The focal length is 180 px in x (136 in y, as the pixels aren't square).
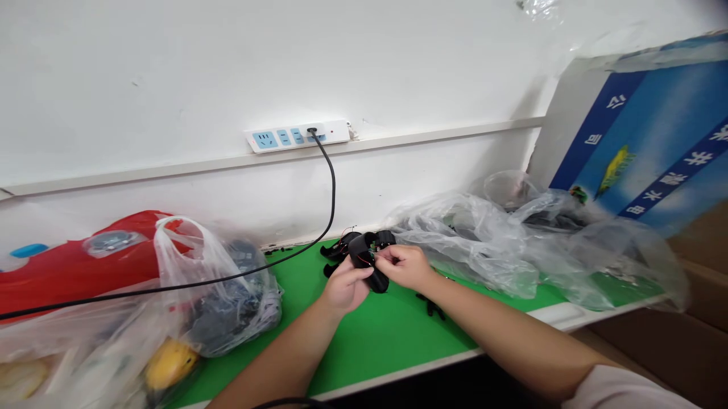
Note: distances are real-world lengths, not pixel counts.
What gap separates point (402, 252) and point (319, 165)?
0.29 m

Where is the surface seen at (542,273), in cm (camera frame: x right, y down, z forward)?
(34.0, 17.7, 34.8)

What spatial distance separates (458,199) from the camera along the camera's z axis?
0.47 metres

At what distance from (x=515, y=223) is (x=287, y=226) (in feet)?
1.81

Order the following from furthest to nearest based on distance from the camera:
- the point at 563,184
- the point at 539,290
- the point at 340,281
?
the point at 563,184, the point at 539,290, the point at 340,281

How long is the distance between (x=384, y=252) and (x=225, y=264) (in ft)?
0.86

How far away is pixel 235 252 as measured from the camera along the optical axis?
15.86 inches

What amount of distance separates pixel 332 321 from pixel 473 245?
273mm

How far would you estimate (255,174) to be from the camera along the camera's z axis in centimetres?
38.6

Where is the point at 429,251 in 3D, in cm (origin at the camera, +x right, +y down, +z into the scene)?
(15.2, 15.2, 44.1)

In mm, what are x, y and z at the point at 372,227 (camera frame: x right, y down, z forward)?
(12, 96, 577)

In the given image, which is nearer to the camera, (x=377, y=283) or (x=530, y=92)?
(x=377, y=283)

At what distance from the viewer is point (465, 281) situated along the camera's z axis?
0.37 meters

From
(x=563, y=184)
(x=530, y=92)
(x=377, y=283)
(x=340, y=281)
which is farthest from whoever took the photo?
(x=563, y=184)

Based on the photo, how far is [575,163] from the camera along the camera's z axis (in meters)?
0.39

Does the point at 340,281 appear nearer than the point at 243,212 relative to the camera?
Yes

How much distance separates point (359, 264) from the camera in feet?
1.00

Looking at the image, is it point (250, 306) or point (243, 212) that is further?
point (243, 212)

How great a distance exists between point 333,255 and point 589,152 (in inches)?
24.81

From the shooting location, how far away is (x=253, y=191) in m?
0.41

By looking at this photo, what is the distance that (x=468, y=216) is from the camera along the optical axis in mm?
476

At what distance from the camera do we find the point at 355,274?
0.913 feet

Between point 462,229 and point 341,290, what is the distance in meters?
0.36
